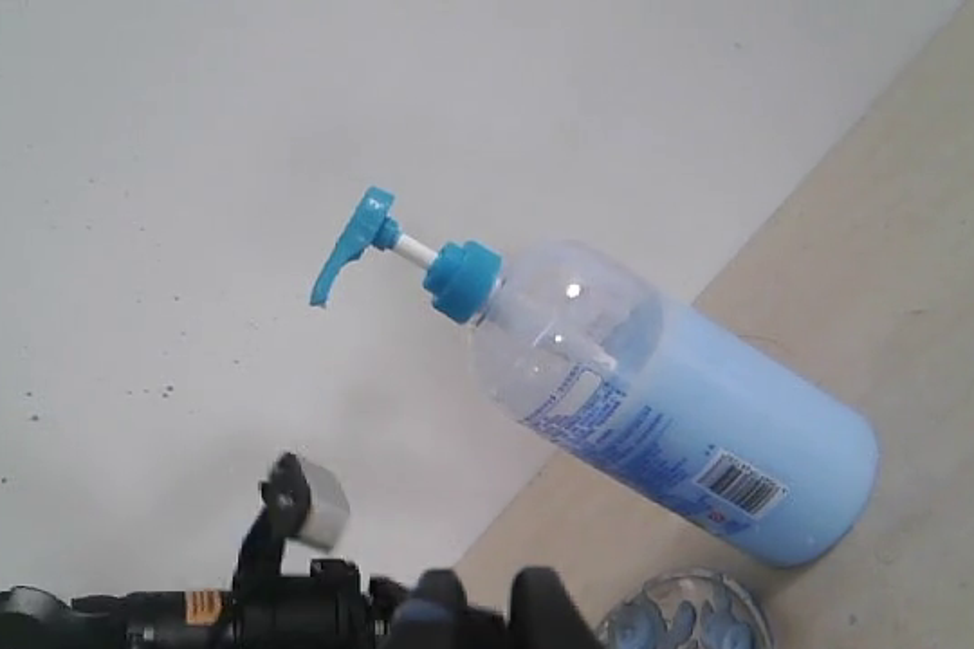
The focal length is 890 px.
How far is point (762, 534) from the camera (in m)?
0.41
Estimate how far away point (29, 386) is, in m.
0.74
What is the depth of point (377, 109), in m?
0.61
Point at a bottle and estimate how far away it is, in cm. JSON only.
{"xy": [691, 415], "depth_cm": 38.0}
